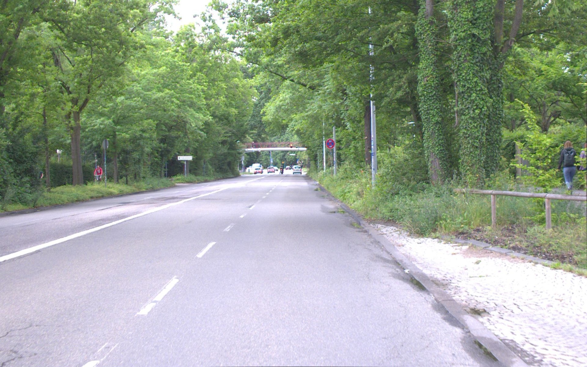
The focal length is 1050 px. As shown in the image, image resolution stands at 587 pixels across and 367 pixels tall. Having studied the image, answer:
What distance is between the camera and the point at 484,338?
8866 mm

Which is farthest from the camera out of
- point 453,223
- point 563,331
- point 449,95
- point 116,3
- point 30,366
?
point 116,3

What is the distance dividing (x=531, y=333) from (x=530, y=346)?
1.97 ft

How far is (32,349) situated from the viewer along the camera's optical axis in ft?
27.6

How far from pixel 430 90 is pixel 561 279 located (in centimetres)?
1096

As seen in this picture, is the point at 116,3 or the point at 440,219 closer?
the point at 440,219

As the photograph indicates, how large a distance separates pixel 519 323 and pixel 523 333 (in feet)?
1.52

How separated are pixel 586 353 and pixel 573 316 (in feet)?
5.82

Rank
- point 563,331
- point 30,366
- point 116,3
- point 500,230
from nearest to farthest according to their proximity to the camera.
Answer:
1. point 30,366
2. point 563,331
3. point 500,230
4. point 116,3

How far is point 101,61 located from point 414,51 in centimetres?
2660

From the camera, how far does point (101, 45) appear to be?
4798 cm

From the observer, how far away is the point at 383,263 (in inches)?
594

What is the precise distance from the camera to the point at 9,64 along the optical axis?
42.3 metres

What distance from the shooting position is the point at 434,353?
813 cm

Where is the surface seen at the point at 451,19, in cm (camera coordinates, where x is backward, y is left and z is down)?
(-2393, -364, -365)

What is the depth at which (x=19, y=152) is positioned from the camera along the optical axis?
43.5m

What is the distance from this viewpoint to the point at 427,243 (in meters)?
17.7

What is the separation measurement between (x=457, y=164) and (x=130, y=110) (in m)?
47.7

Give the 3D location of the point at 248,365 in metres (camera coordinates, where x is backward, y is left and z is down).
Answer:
(-7.67, 0.32, 1.35)

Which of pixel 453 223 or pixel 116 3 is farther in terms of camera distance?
pixel 116 3

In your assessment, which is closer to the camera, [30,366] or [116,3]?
[30,366]

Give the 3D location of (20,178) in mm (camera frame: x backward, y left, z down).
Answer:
(-41419, 10742, -56)

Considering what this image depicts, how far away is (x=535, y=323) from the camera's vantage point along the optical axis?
9.39m
